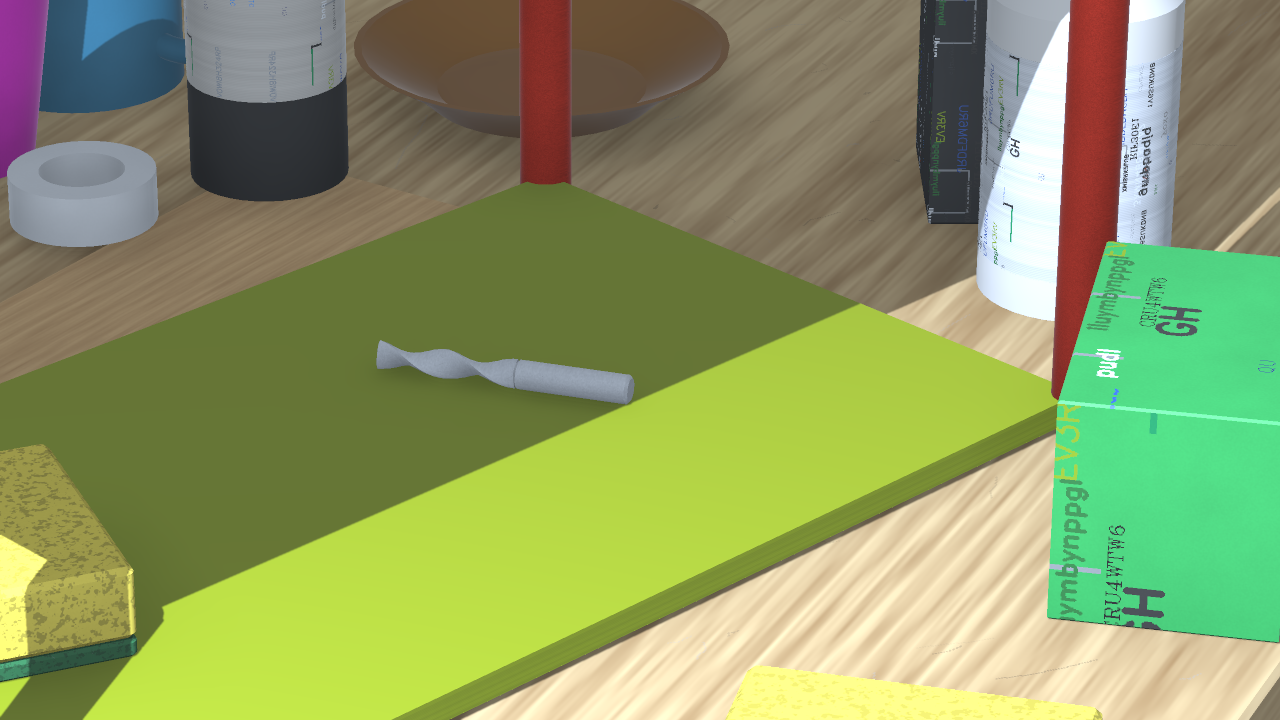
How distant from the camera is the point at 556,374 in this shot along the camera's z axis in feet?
5.043

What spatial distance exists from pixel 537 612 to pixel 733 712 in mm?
118

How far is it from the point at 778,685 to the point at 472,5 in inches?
23.52

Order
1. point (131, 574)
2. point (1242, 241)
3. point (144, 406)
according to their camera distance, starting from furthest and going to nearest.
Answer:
point (1242, 241) > point (144, 406) > point (131, 574)

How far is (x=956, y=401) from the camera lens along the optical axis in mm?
1540

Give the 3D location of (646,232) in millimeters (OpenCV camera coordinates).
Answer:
(2, -46, 1664)

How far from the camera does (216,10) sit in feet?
5.520

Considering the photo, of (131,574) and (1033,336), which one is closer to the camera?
(131,574)

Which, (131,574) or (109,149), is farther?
(109,149)

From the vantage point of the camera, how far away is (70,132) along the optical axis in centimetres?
177.7

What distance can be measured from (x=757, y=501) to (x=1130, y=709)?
158 millimetres

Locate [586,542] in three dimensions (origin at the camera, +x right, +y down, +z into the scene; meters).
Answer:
(-0.017, 0.058, 1.447)

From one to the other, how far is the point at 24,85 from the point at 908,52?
1.203 ft

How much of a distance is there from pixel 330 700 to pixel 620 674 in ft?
0.310

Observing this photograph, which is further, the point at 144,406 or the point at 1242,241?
the point at 1242,241

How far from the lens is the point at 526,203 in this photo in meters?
1.688

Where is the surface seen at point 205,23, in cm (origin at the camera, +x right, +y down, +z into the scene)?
(-16.1, -12.4, 168.8)

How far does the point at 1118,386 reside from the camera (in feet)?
4.606

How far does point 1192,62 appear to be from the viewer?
1848 millimetres

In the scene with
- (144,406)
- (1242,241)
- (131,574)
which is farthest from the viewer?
(1242,241)

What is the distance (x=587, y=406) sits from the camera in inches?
60.43

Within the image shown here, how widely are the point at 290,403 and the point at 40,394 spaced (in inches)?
3.34

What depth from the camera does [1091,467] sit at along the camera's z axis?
4.598ft
